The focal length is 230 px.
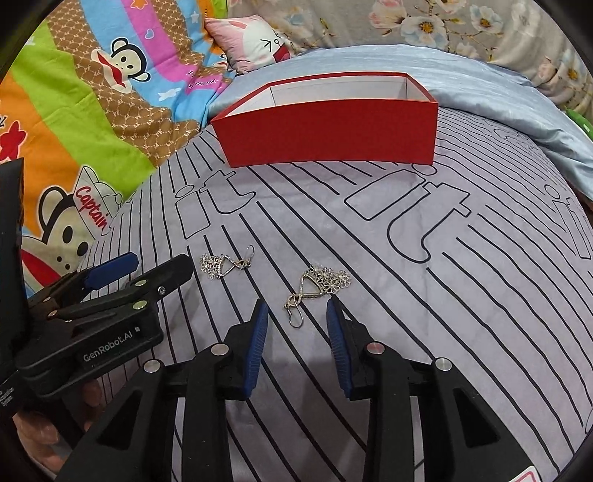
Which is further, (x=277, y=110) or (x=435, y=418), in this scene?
(x=277, y=110)

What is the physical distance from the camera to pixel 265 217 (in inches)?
7.42

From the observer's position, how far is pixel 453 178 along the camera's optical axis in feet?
0.557

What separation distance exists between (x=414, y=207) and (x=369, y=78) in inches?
10.00

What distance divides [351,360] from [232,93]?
59.6cm

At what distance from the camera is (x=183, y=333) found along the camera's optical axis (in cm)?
13.7

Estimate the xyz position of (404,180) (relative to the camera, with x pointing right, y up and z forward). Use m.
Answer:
(0.093, 0.061, 0.179)

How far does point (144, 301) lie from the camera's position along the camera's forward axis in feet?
0.264

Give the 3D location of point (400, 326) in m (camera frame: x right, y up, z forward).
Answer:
(0.056, -0.042, 0.112)

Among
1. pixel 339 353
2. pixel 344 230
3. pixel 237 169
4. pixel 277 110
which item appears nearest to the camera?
pixel 339 353

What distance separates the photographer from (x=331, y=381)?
10.3 cm

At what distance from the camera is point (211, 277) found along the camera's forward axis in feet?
0.532

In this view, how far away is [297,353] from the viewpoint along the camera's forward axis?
0.381 ft

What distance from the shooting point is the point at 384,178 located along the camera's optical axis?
0.608ft

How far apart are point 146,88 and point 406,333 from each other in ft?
2.275

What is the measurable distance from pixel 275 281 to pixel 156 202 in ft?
0.720

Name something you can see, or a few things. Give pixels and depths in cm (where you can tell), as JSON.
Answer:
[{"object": "grey bedsheet", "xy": [426, 297], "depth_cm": 11.7}, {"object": "red box", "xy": [334, 134], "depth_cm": 19.4}, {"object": "pale blue quilt", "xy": [482, 85]}, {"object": "bright cartoon blanket", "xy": [93, 122]}]

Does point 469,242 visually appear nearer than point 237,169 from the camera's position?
Yes
